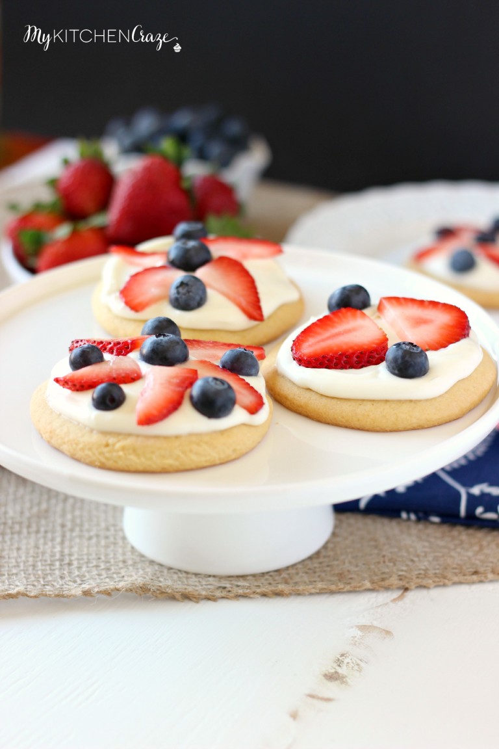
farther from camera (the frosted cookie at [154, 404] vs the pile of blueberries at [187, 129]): The pile of blueberries.
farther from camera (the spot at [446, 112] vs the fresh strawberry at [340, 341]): The spot at [446, 112].
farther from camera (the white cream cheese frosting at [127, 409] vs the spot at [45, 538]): The spot at [45, 538].
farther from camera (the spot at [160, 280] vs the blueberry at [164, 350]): The spot at [160, 280].
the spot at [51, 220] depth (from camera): 24.5 inches.
